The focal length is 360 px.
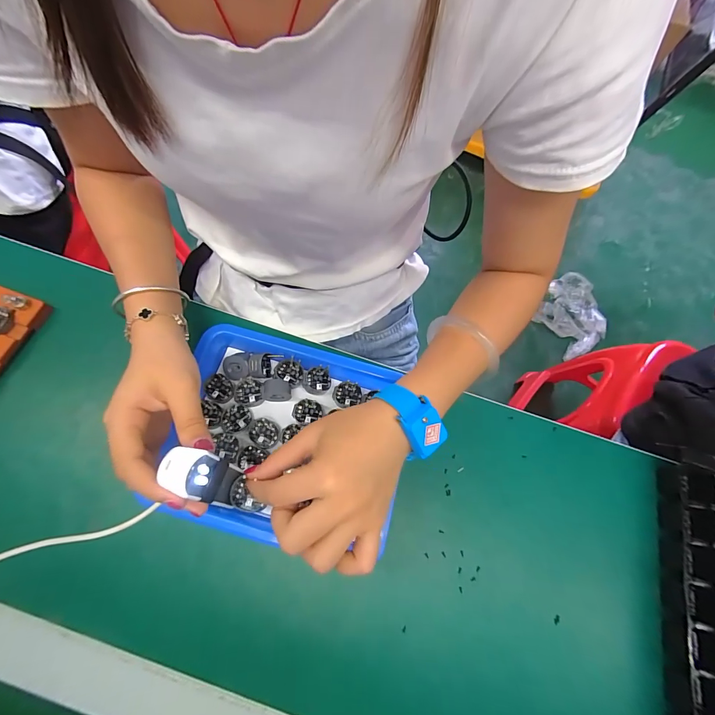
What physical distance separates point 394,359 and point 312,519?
0.300 meters

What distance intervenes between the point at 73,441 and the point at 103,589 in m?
0.133

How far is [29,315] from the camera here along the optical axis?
1.155 feet

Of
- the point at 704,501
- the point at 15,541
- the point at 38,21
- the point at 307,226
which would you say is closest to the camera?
the point at 38,21

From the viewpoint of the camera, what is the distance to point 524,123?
187mm

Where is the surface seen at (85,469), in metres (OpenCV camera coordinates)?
(-0.250, 0.103, 0.326)

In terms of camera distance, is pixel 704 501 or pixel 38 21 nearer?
pixel 38 21

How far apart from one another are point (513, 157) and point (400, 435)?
0.189m

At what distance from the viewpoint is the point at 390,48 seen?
0.159 metres

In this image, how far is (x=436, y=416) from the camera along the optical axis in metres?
0.253

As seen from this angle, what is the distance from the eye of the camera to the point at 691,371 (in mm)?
558

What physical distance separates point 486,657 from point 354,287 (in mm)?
358

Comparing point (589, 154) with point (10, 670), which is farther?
point (10, 670)

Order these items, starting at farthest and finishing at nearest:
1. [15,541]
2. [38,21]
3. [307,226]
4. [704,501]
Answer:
[704,501] → [15,541] → [307,226] → [38,21]

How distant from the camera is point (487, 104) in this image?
0.182 m

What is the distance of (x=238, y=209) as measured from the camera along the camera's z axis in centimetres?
25.1

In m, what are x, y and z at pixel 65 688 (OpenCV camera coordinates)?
(-0.222, 0.251, 0.271)

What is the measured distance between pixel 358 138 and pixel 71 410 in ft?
1.184

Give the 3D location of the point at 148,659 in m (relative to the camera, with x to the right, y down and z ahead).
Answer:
(-0.163, 0.236, 0.278)

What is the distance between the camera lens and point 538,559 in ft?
1.069

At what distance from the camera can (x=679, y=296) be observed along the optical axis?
1.247 metres

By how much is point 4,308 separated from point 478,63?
1.492 feet
